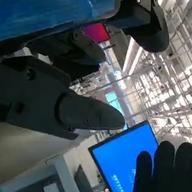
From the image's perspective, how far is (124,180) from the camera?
109.6cm

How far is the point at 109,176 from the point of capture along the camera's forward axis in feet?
3.576

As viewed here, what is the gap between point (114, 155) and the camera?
1092 mm

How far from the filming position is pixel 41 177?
3.305 feet

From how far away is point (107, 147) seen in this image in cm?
108.7

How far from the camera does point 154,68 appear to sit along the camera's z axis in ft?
18.184

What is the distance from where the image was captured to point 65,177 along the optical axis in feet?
3.282

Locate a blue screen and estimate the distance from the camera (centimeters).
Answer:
[121,164], 109.5 centimeters

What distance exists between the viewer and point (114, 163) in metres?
1.092
